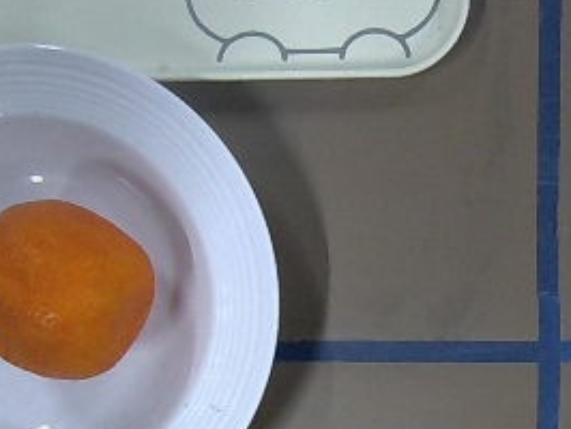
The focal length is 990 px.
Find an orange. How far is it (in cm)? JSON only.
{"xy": [59, 282], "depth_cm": 39.7}
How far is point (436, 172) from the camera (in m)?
0.454
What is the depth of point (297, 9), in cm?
45.0
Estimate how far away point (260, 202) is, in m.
0.459
